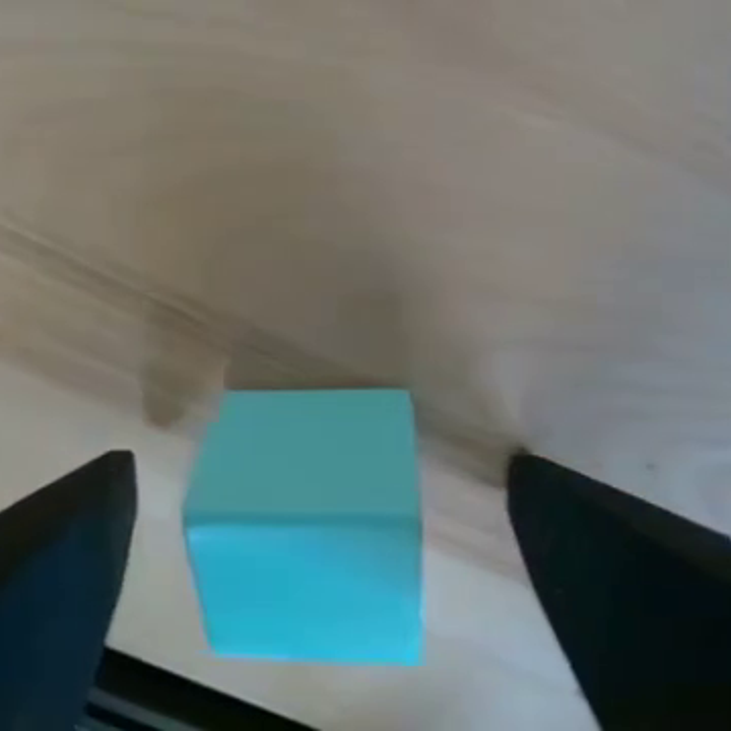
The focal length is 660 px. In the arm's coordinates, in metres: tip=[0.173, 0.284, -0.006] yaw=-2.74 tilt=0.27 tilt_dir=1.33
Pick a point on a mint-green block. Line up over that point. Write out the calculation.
Mint-green block: at (303, 522)
Where the gripper would land: (334, 472)
Error right in the image ≈ -0.003 m
Error up in the image ≈ 0.014 m (as if seen from straight overhead; perspective puts the point's pixel below the landing spot)
Image right, in the arm's axes = (cos(yaw), sin(yaw)) = (cos(-2.74), sin(-2.74)) = (-0.920, -0.391)
Image up, in the arm's axes = (-sin(yaw), cos(yaw)) = (0.391, -0.920)
Move = error right × image right + error up × image up = -0.003 × (-0.920, -0.391) + 0.014 × (0.391, -0.920) = (0.008, -0.012) m
Target = tip + move = (0.173, 0.284) + (0.008, -0.012) = (0.181, 0.272) m
Distance to move = √(0.008² + (-0.012)²) = 0.014 m
Lined up to begin with (within 0.02 m)? 0.014 < 0.02, so yes
